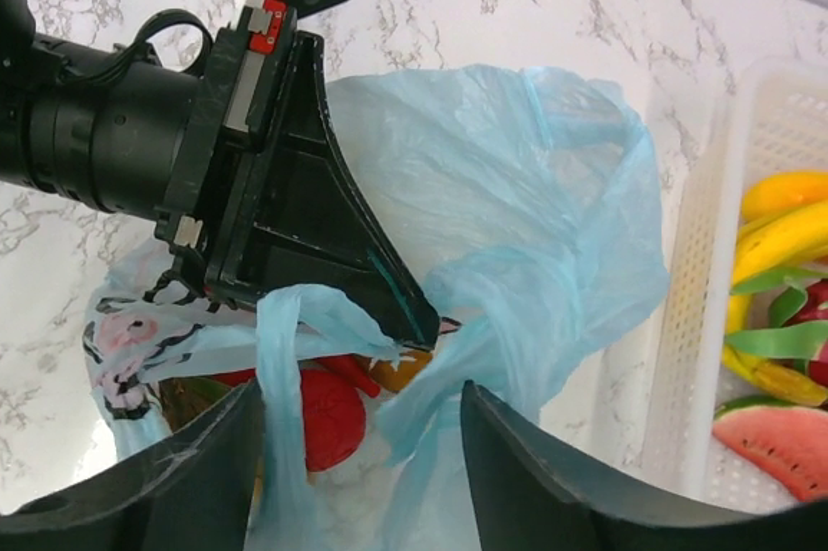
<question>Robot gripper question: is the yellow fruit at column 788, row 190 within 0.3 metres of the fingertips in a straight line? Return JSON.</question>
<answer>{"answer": false}</answer>
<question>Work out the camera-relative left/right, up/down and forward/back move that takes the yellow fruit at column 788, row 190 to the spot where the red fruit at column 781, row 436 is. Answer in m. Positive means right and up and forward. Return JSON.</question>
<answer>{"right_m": -0.025, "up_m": -0.186, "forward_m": -0.026}</answer>
